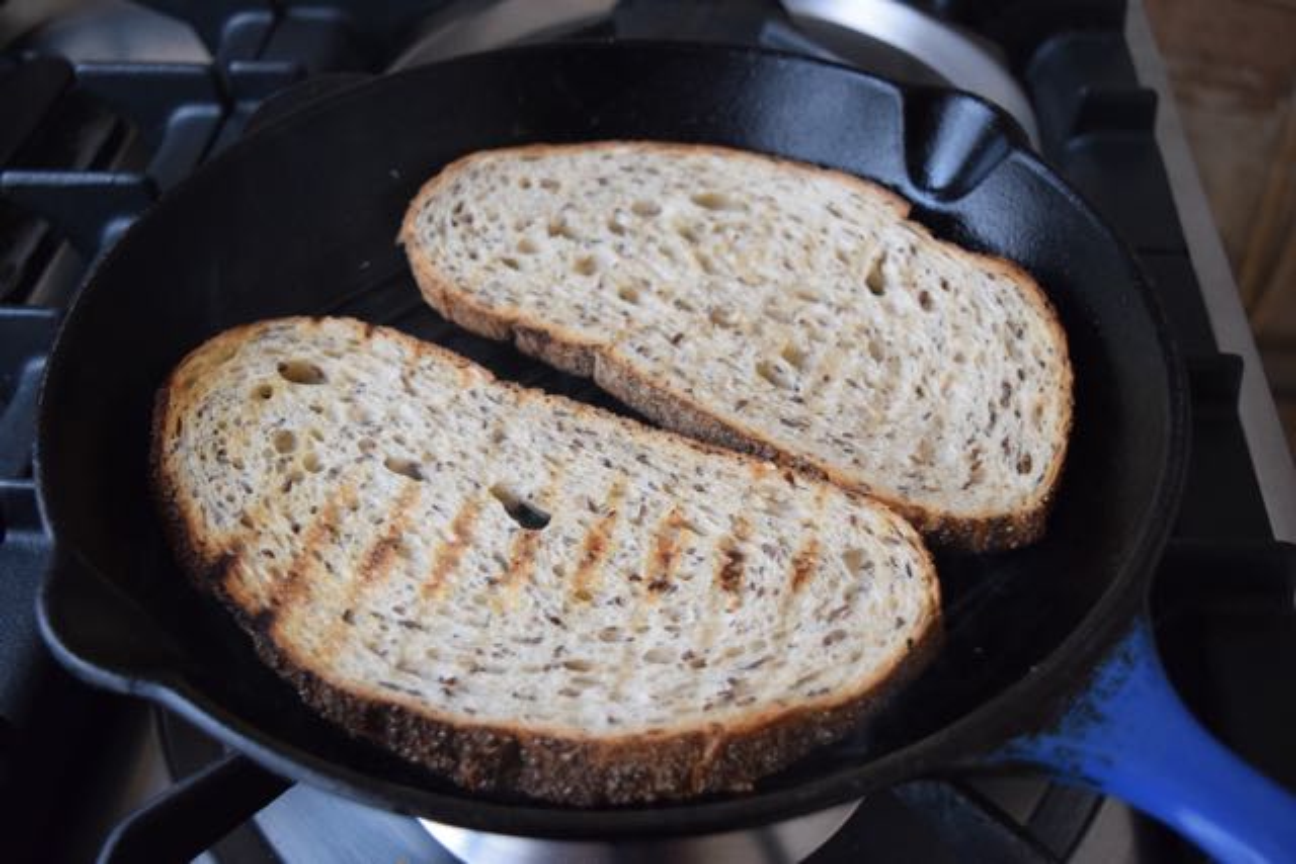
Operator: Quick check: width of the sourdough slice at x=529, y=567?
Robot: 8.4 centimeters
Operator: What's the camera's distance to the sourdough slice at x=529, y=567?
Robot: 42.9 centimeters
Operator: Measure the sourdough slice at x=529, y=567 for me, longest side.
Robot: 16.5 centimeters
